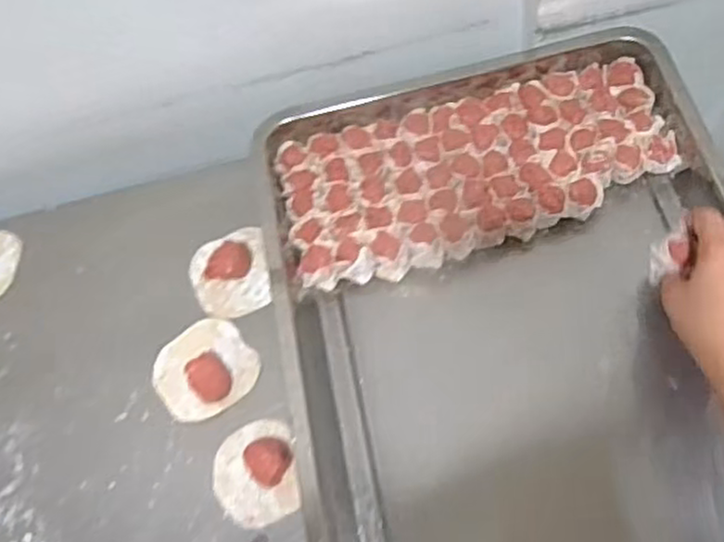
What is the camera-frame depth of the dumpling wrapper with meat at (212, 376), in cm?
58.4
